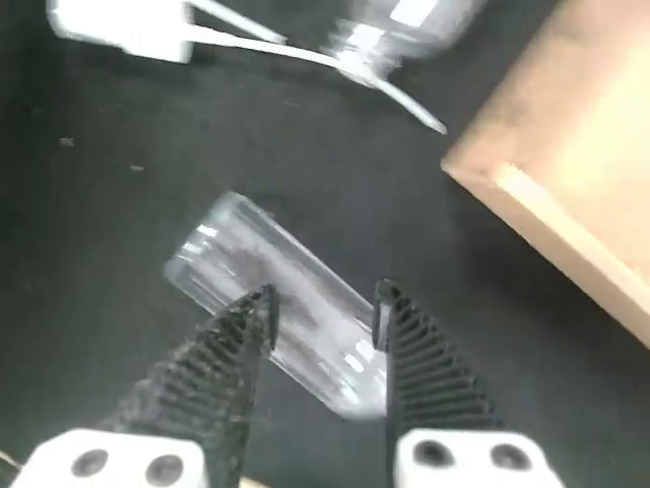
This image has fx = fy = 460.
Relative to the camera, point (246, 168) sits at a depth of 19 centimetres.
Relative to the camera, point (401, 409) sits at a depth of 9 centimetres.
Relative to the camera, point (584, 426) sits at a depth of 21 centimetres.
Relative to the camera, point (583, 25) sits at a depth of 18 centimetres.
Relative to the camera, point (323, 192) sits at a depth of 19 centimetres.
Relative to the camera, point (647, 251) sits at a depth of 20 centimetres.
